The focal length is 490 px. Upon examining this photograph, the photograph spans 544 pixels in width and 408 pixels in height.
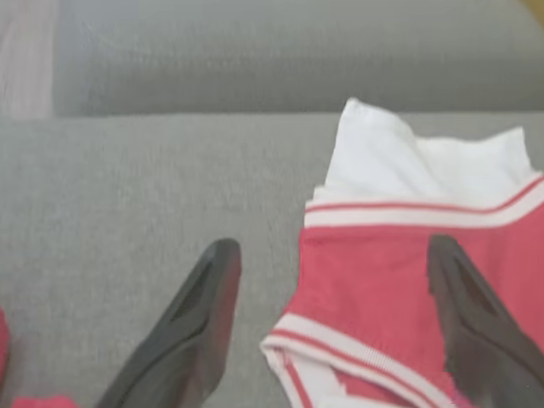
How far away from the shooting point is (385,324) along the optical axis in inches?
8.49

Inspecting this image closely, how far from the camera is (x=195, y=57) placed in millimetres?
441

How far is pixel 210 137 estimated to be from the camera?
0.314m

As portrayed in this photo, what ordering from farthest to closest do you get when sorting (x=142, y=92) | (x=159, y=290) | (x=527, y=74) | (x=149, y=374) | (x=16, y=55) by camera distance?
(x=16, y=55), (x=527, y=74), (x=142, y=92), (x=159, y=290), (x=149, y=374)

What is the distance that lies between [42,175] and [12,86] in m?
0.737

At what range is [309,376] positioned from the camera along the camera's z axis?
0.197 m

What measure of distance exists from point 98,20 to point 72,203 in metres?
0.260

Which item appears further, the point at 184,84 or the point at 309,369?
the point at 184,84

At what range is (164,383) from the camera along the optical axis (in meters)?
0.074

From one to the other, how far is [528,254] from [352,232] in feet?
0.317

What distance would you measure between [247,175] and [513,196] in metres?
0.158

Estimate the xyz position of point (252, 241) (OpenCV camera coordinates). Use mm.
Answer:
(-9, 19, 248)

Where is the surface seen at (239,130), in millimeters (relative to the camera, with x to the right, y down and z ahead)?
(-21, -48, 323)

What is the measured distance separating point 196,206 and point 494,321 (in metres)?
0.201

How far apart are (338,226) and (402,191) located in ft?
0.172

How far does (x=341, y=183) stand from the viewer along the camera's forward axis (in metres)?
0.281

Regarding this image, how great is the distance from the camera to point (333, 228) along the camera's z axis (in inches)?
9.64

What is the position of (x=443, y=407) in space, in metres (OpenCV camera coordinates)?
(0.070, 0.083, 0.190)

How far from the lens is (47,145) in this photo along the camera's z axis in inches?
11.71

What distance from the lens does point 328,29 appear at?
0.472 metres

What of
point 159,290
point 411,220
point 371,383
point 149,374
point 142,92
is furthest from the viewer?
point 142,92

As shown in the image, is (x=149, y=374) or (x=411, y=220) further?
(x=411, y=220)

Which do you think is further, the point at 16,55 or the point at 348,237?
the point at 16,55
